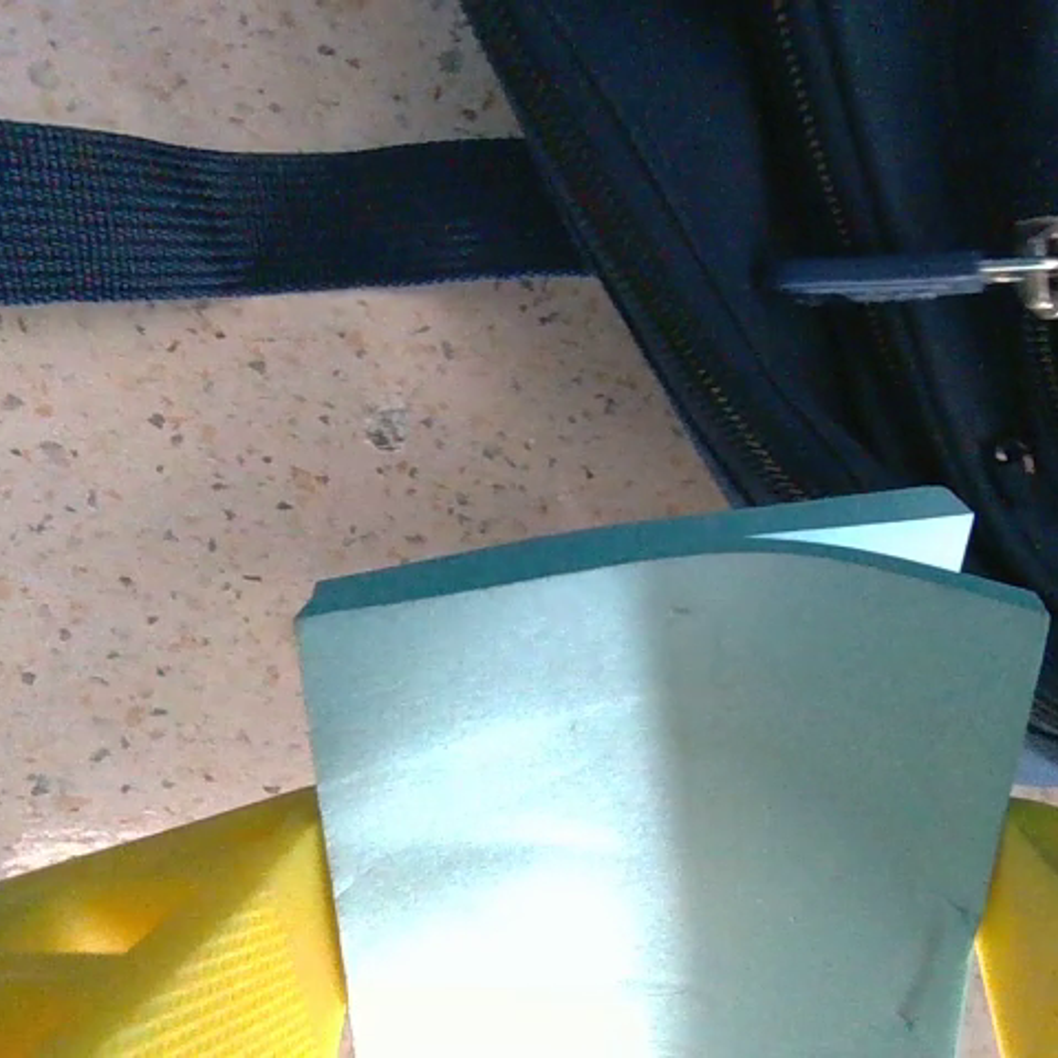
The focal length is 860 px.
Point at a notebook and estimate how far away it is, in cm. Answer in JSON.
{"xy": [657, 772], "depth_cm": 7.9}
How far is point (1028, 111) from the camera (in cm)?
10.7
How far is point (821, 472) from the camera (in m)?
0.125
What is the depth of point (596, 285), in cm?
18.1
